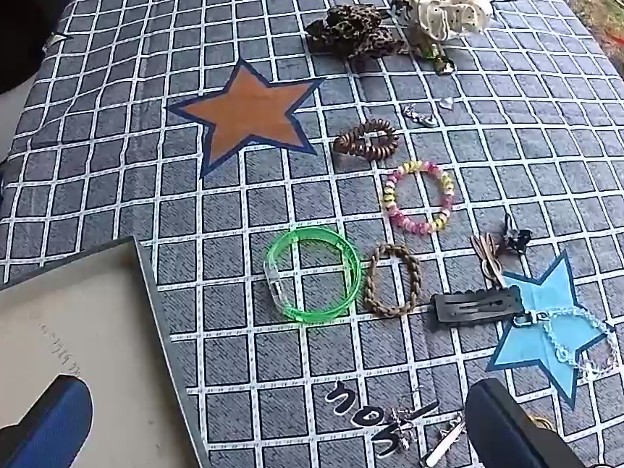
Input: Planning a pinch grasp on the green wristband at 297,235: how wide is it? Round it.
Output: The width across the green wristband at 297,235 works out to 8 centimeters.
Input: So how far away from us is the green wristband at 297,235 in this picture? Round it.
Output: The green wristband at 297,235 has a depth from the camera of 37 centimeters.
